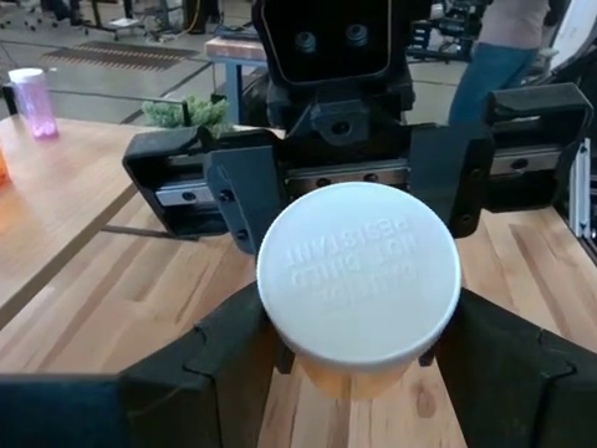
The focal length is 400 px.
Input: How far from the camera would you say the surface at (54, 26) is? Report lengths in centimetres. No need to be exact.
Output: 530
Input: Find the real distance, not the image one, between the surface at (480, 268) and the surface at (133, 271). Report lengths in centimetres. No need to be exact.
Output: 42
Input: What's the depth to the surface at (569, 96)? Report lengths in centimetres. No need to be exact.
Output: 15
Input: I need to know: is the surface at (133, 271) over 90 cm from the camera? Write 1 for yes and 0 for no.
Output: 0
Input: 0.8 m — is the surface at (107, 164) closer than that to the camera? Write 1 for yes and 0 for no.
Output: 1
